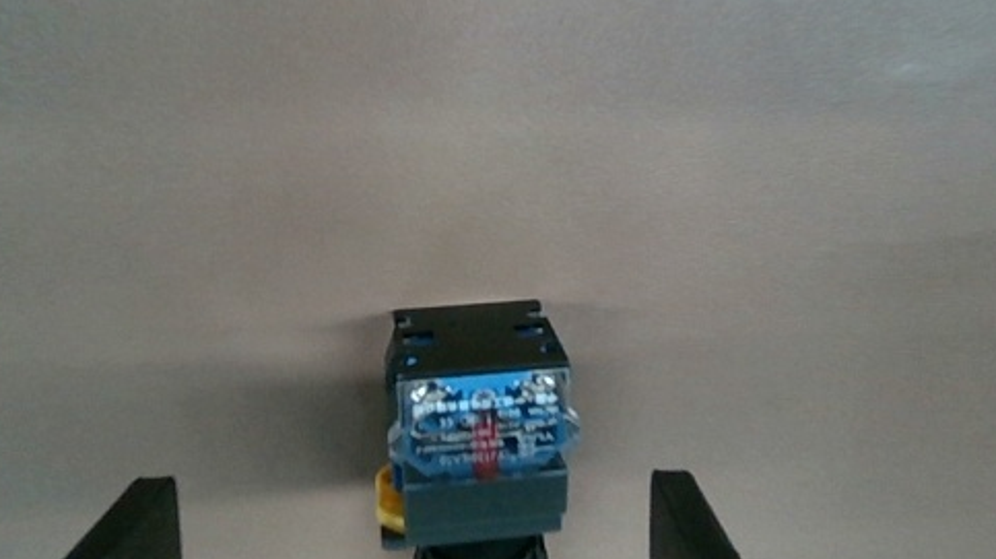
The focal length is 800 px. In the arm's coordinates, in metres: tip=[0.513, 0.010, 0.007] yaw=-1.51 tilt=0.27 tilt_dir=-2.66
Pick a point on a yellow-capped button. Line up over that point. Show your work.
Yellow-capped button: pixel (483, 512)
Where the gripper would land: (420, 490)
Error right in the picture ≈ 0.012 m
Error up in the picture ≈ 0.000 m
Picture right, in the arm's axes = (cos(yaw), sin(yaw)) = (cos(-1.51), sin(-1.51)) = (0.061, -0.998)
Picture up, in the arm's axes = (-sin(yaw), cos(yaw)) = (0.998, 0.061)
Move = error right * picture right + error up * picture up = 0.012 * (0.061, -0.998) + 0.000 * (0.998, 0.061) = (0.001, -0.012) m
Goal = tip + move = (0.513, 0.010) + (0.001, -0.012) = (0.514, -0.002) m
Length of the move = sqrt(0.001^2 + (-0.012)^2) = 0.012 m
Lined up before the move (within 0.02 m)? 0.012 < 0.02, so yes
